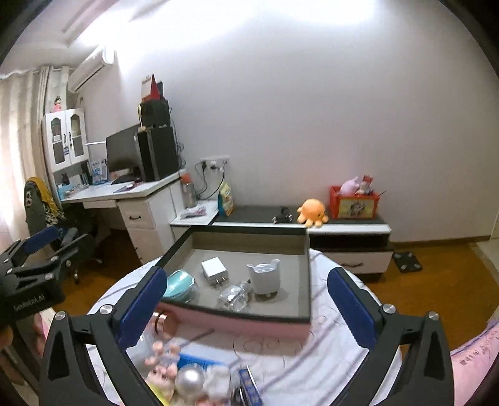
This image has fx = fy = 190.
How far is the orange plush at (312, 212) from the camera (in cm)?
112.6
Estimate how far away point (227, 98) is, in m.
1.192
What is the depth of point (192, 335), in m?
0.248
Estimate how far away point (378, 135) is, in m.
1.046
